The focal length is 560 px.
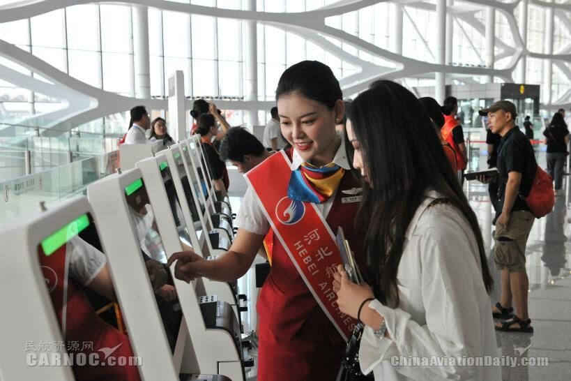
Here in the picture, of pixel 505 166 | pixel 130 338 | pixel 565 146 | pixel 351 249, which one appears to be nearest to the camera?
pixel 130 338

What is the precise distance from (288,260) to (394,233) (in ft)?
1.71

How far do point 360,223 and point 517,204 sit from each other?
2.85 meters

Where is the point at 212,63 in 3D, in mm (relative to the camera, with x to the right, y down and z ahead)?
(-2942, -5134, 22922)

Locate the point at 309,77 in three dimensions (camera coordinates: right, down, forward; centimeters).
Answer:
(7, -34, 169)

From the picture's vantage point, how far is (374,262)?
4.77 feet

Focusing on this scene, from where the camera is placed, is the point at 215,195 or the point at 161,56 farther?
the point at 161,56

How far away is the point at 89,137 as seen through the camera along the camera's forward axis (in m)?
13.2

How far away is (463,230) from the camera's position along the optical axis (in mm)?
1291

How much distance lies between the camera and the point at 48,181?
674cm

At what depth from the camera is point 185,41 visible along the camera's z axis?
22.1 metres

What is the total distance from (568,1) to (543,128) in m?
25.5

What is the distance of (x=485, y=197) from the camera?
35.6 feet

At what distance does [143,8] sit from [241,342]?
61.8 ft

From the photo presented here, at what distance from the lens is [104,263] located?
102cm

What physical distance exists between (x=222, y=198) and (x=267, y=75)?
65.1 feet

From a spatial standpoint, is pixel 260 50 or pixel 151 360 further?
pixel 260 50

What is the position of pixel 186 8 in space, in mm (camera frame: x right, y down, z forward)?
(-3524, -6465, 20109)

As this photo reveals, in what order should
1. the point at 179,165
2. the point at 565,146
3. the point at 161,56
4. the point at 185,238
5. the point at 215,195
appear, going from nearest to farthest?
the point at 185,238 → the point at 179,165 → the point at 215,195 → the point at 565,146 → the point at 161,56

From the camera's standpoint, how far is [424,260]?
49.1 inches

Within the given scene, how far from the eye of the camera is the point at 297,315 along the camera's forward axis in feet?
5.79

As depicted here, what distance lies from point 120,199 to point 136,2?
1946 centimetres

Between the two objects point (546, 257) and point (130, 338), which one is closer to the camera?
point (130, 338)
